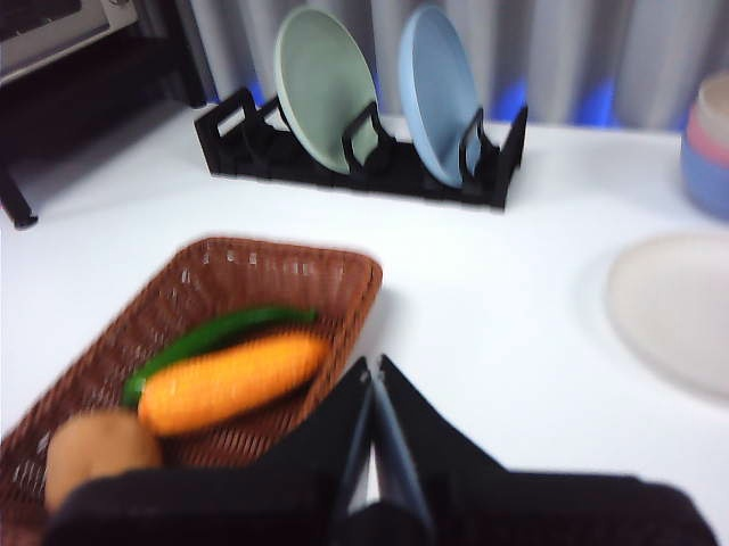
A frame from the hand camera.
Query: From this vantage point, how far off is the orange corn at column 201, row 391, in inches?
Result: The orange corn at column 201, row 391 sits 14.1 in from the camera.
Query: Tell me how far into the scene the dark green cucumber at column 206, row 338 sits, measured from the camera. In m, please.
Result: The dark green cucumber at column 206, row 338 is at a depth of 0.419 m.
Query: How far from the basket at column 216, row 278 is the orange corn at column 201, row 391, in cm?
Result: A string stretched from the orange corn at column 201, row 391 to the basket at column 216, row 278 would measure 15.6 cm.
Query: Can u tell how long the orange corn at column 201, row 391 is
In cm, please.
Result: The object referred to as the orange corn at column 201, row 391 is roughly 13.6 cm long.
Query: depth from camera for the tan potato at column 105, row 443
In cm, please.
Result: From the lens, the tan potato at column 105, row 443 is about 32.2 cm away.
